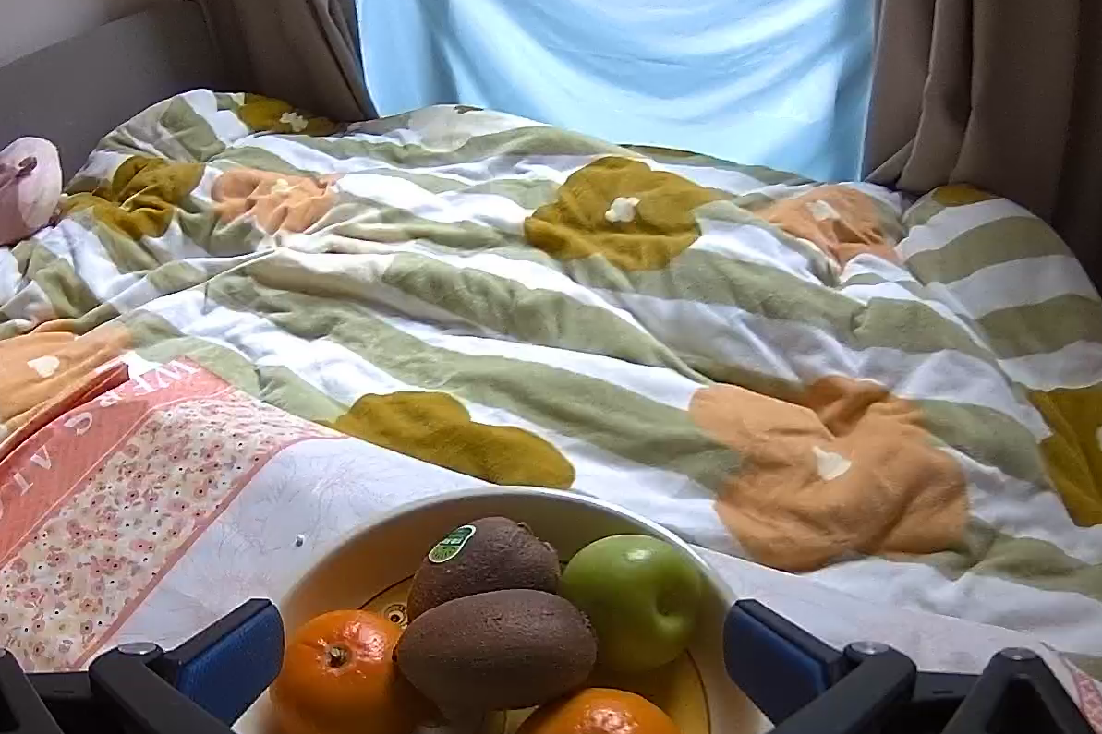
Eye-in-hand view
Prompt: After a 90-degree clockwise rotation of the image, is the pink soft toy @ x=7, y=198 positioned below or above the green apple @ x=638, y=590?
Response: above

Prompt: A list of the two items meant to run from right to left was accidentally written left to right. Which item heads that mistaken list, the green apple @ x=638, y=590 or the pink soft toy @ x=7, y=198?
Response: the pink soft toy

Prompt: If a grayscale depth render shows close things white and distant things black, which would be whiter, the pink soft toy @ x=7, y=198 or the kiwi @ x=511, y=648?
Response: the kiwi

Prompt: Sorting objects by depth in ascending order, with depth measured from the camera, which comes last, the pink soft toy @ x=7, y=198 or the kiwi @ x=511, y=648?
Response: the pink soft toy

